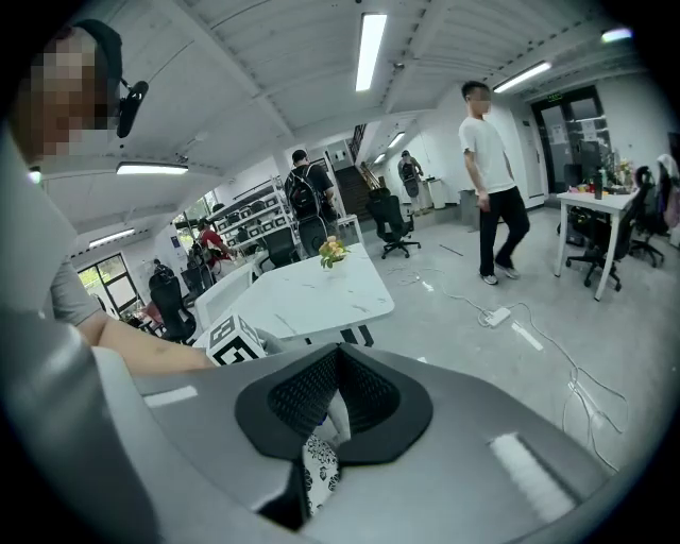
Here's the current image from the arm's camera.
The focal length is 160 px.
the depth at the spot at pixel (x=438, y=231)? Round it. The camera is 116 in from the spot at pixel (x=438, y=231).
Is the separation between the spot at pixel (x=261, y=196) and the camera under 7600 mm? Yep
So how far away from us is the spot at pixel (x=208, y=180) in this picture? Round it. That's 113 in.
